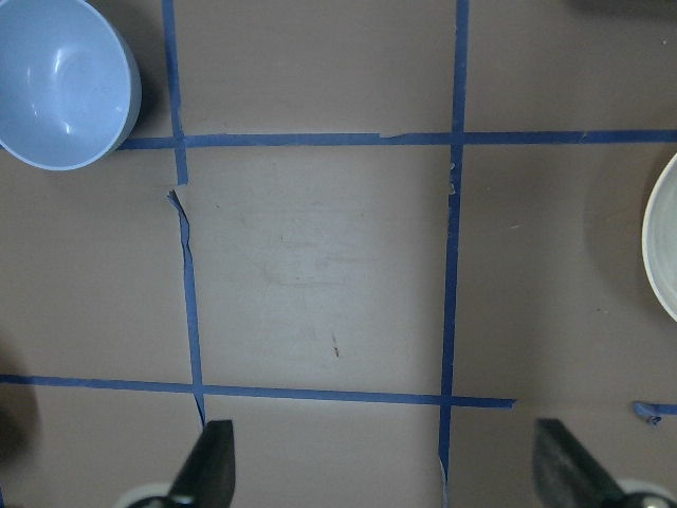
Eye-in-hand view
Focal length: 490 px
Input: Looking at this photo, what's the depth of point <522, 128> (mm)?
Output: 400 millimeters
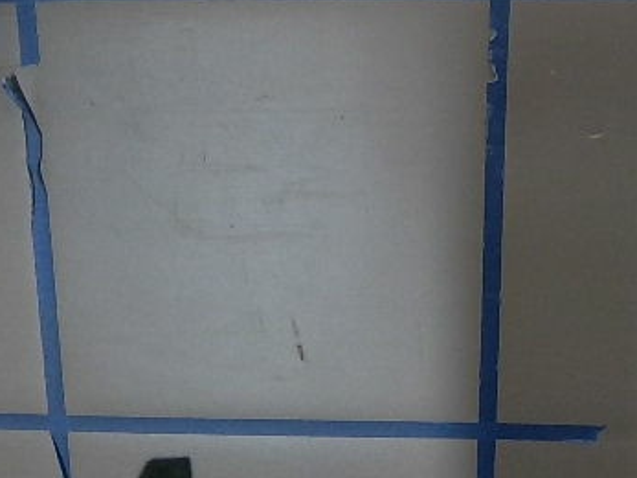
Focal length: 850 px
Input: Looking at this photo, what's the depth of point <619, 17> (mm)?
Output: 405 millimeters
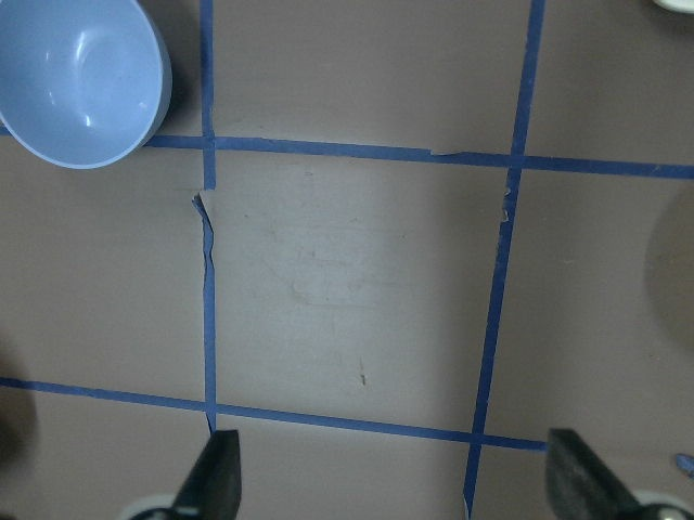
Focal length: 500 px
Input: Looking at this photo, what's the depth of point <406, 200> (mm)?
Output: 396 millimeters
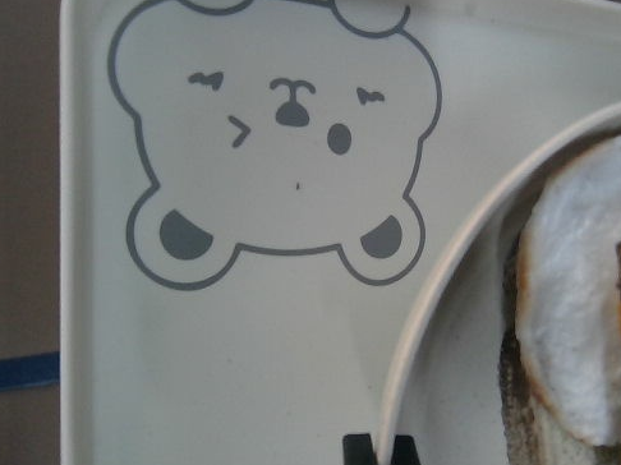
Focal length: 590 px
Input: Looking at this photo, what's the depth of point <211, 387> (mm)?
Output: 192 millimeters
